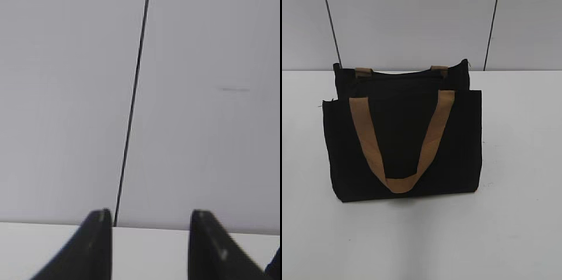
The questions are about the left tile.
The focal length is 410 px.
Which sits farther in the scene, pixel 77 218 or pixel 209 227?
pixel 77 218

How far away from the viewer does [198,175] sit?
0.617 metres

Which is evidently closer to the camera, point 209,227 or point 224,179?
point 209,227

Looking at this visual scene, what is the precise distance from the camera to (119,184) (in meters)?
0.602

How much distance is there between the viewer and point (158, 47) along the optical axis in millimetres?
530

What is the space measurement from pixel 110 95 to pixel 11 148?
0.487 ft

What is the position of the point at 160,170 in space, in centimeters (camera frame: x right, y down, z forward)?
(3.0, 4.5, 60.7)

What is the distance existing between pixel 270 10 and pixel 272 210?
0.308 m

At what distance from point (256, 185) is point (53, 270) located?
0.585m

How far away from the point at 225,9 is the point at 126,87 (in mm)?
163

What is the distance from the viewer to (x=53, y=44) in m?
0.503

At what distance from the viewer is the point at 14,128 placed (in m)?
0.541

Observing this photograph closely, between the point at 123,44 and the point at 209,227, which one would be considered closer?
the point at 209,227

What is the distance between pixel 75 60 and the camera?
51.6 centimetres

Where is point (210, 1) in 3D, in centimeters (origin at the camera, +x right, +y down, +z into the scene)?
(9.0, -17.7, 52.0)

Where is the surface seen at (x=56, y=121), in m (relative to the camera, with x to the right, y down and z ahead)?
(-0.110, -0.024, 0.546)

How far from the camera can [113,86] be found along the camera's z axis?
53.7 cm

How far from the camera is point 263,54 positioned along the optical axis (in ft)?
1.815

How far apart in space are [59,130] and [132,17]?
176 millimetres

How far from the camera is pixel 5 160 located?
55.7cm

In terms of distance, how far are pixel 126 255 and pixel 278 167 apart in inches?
10.38
